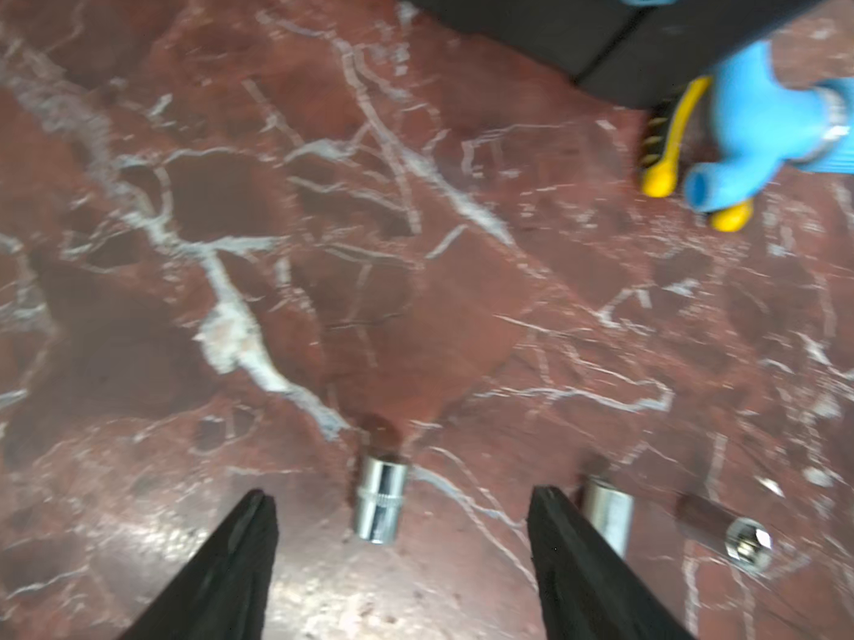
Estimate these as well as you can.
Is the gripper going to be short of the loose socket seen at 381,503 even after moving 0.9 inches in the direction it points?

yes

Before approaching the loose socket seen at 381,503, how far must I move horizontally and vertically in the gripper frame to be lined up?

0.3 inches left, then 2.0 inches down

